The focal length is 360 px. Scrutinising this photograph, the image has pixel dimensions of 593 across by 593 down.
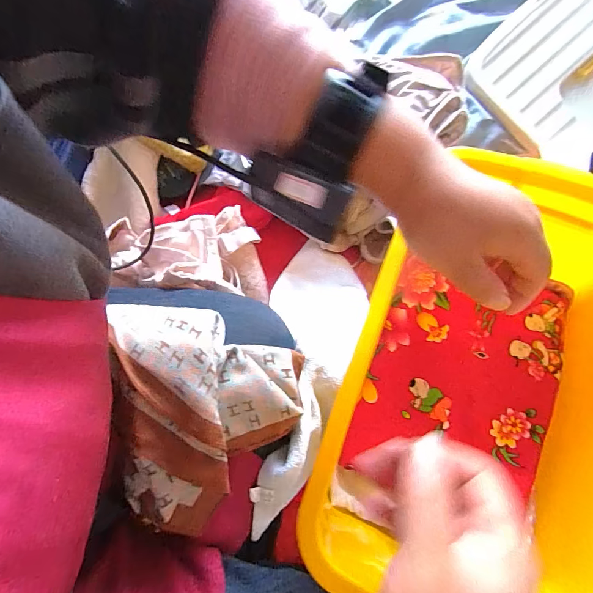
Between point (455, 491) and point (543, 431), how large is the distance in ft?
0.939

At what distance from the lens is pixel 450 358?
1.322 ft

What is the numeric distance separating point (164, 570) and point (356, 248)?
432mm

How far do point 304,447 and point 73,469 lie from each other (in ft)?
0.825

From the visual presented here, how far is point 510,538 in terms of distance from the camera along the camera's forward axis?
0.492ft

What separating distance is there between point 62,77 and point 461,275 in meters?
0.249

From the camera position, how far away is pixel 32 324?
163mm

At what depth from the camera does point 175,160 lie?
0.517 m

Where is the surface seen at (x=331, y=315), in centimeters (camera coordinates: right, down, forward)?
(4.9, 2.6, 49.9)

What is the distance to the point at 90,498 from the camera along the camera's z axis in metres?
0.174

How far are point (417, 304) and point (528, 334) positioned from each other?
0.135 metres

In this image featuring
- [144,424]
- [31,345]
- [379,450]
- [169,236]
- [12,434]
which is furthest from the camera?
[169,236]

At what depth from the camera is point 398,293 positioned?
42.1 centimetres

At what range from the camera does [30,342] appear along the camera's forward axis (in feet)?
0.524

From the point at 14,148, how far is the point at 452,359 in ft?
1.346

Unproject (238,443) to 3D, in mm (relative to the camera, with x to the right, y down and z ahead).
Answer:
(-57, 142, 346)

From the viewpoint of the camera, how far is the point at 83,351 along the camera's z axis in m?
0.192

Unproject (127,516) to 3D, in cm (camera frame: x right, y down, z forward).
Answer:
(-16.1, 21.0, 34.1)

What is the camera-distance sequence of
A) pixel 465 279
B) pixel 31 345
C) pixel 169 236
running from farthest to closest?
1. pixel 169 236
2. pixel 465 279
3. pixel 31 345

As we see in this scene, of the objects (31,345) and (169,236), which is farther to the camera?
(169,236)

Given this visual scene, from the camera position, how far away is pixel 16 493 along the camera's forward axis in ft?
0.414

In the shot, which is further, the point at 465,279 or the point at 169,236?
the point at 169,236

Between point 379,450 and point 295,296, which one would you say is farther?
point 295,296
